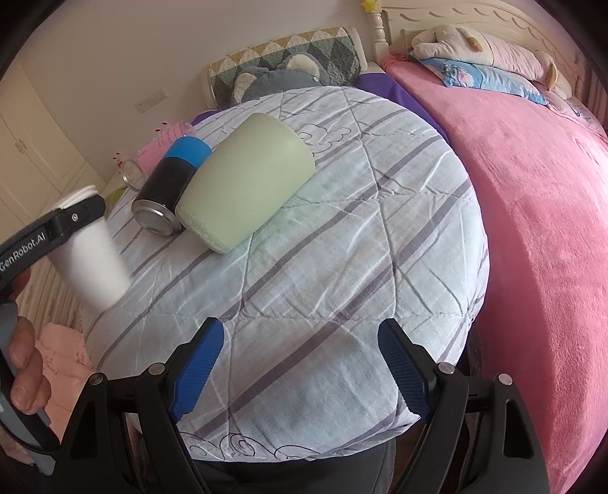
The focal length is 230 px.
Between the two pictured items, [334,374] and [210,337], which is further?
[334,374]

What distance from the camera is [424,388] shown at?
0.207 feet

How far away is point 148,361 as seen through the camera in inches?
6.22

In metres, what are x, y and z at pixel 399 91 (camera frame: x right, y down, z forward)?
(0.312, -0.527, 0.543)

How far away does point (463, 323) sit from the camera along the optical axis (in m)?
0.127

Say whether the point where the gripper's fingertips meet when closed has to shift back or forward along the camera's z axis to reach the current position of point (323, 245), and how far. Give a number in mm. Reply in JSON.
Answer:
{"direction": "forward", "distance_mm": 38}

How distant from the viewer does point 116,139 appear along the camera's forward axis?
1149 mm

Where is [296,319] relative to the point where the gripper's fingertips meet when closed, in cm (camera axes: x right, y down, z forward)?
(-0.3, 0.1, 1.5)

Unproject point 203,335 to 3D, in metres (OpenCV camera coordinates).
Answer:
(-0.043, 0.034, 0.095)

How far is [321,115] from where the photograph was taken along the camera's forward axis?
27.4 cm

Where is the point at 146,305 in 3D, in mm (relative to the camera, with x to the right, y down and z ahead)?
(-149, 44, 190)

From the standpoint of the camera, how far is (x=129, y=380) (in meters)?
0.063

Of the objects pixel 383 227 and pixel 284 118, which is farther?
pixel 284 118

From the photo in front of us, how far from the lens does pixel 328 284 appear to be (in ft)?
0.495

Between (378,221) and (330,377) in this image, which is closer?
(330,377)

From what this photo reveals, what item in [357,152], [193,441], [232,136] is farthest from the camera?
[357,152]

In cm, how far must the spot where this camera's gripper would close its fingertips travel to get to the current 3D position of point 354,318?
3.2

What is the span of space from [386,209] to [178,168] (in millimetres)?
209

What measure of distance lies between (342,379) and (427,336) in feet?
0.184

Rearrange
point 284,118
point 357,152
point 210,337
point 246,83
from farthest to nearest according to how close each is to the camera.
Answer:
point 246,83
point 284,118
point 357,152
point 210,337

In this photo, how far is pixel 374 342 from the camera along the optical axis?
125mm

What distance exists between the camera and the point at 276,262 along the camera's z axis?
0.563 ft

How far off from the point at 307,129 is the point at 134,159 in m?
0.282

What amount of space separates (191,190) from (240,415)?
6.34 inches

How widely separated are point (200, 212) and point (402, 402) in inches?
7.00

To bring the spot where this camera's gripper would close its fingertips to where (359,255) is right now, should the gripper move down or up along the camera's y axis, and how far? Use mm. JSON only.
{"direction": "up", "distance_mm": 40}

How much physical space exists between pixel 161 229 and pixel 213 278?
0.322 feet
